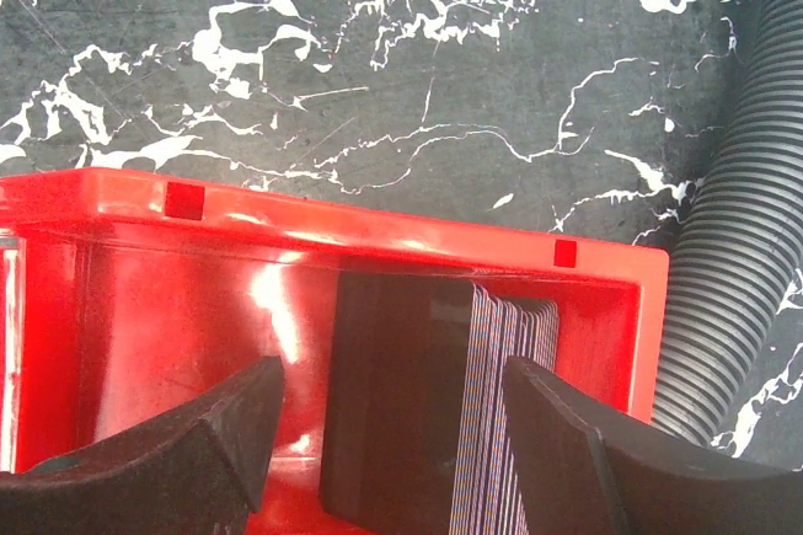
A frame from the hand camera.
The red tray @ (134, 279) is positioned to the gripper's left.
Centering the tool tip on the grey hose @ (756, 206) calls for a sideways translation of 5.8 inches to the right.
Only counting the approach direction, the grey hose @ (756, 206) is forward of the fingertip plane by 3.2 inches.
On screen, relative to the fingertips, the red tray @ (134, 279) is higher.
